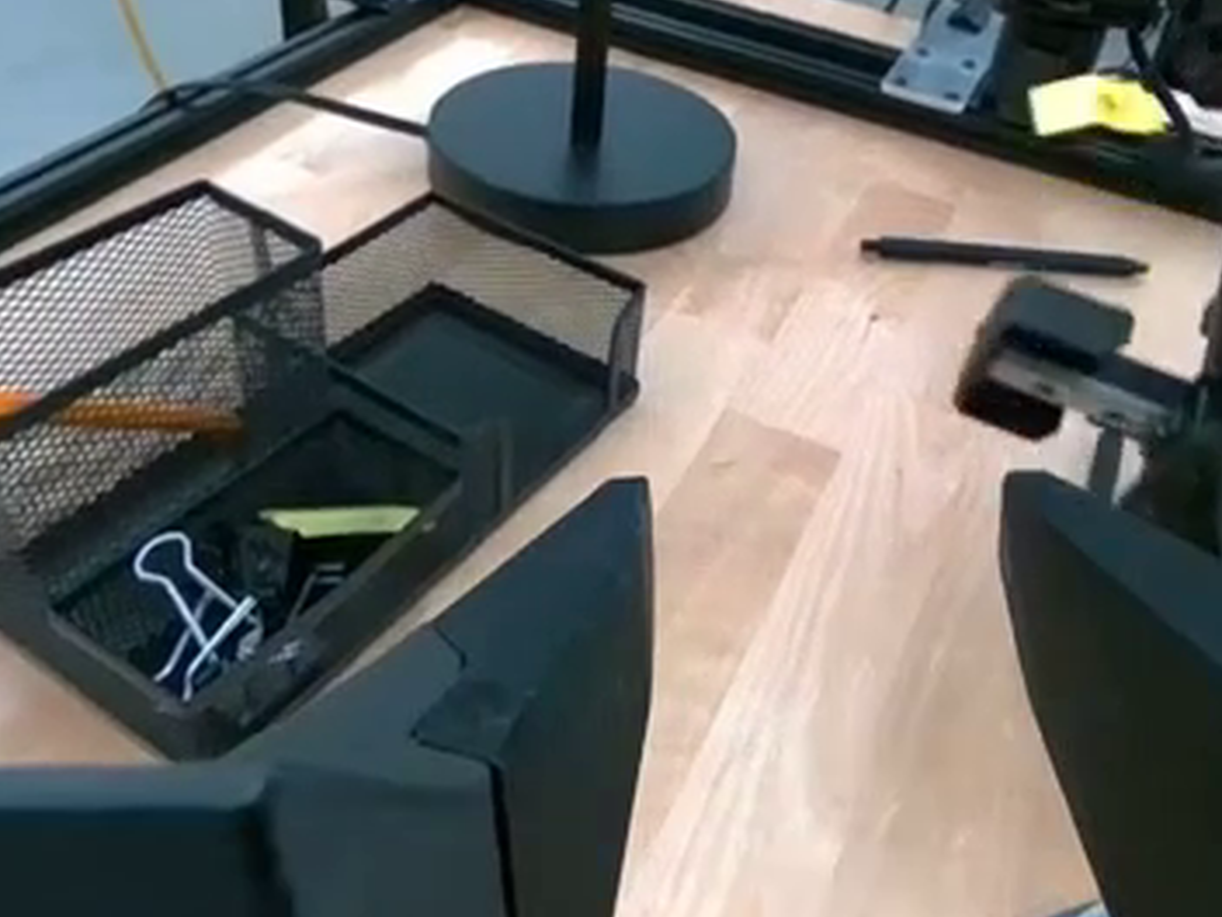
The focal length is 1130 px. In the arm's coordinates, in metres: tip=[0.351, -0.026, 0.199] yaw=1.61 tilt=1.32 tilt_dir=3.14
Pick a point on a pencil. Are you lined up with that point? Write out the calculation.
Pencil: at (53, 404)
Spot straight below the gripper: below the image
Gap right in the image ≈ -0.158 m
Gap up in the image ≈ 0.136 m
Image right, in the arm's axes = (cos(yaw), sin(yaw)) = (cos(1.61), sin(1.61)) = (-0.039, 0.999)
Image up, in the arm's axes = (-sin(yaw), cos(yaw)) = (-0.999, -0.039)
Move = gap right × image right + gap up × image up = -0.158 × (-0.039, 0.999) + 0.136 × (-0.999, -0.039) = (-0.130, -0.163) m
Target = tip + move = (0.351, -0.026) + (-0.130, -0.163) = (0.221, -0.189) m
Length of the move = √((-0.130)² + (-0.163)²) = 0.208 m
Lined up (within 0.02 m)? 0.208 ≥ 0.02, so no
